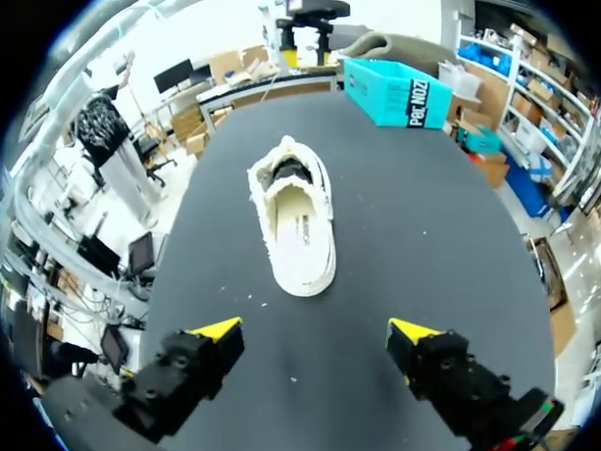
Question: Can you tell how far the spot at (475, 301) is from the camera (centimeters)? Answer in JSON.
Answer: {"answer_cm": 18.9}

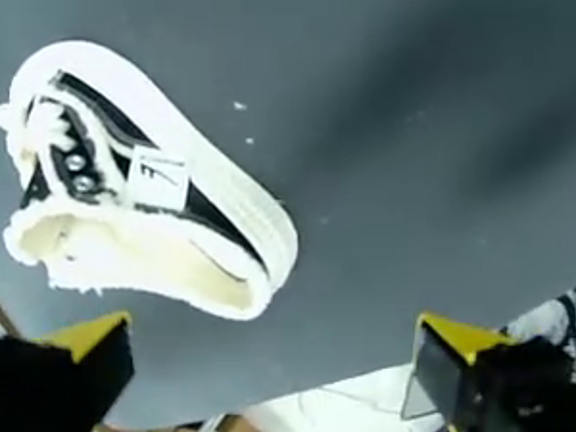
Question: Can you tell how far the spot at (231, 18) is from the camera (centimeters)? Answer in JSON.
Answer: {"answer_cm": 21.2}

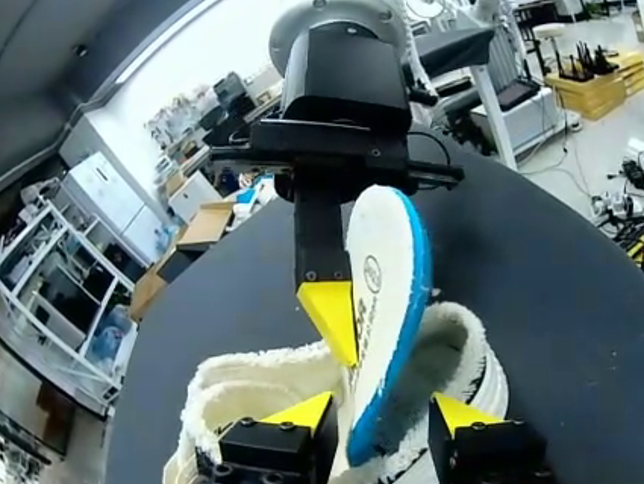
Question: Can you tell how far the spot at (200, 106) is from the camera (centimeters)? Answer in JSON.
Answer: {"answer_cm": 415.2}

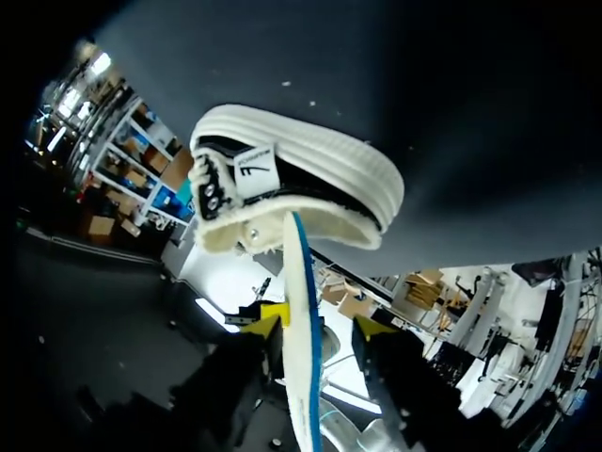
Question: Can you tell how far the spot at (375, 310) is from the camera (centimeters)? Answer in JSON.
Answer: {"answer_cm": 294.2}

